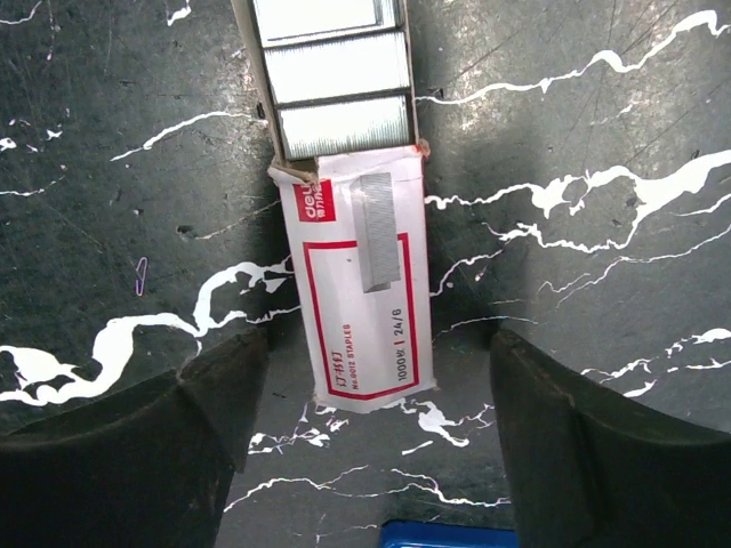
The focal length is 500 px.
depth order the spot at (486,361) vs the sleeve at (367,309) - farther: The spot at (486,361)
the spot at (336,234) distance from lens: 0.12 meters
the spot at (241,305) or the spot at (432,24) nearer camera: The spot at (432,24)
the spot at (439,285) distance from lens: 0.14 meters
